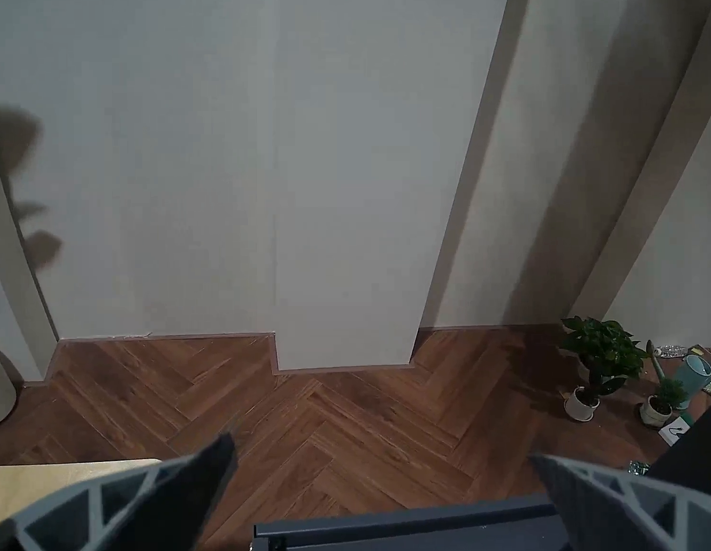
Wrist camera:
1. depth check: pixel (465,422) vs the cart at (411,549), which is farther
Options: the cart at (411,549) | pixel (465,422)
pixel (465,422)
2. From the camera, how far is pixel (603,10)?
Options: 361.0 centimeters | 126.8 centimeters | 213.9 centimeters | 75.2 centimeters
126.8 centimeters
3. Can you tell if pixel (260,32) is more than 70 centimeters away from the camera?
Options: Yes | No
Yes
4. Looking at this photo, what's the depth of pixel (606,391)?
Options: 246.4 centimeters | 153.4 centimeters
153.4 centimeters
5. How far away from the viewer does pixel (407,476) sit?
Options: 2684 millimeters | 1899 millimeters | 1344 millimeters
1344 millimeters
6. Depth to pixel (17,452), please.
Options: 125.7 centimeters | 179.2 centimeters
125.7 centimeters
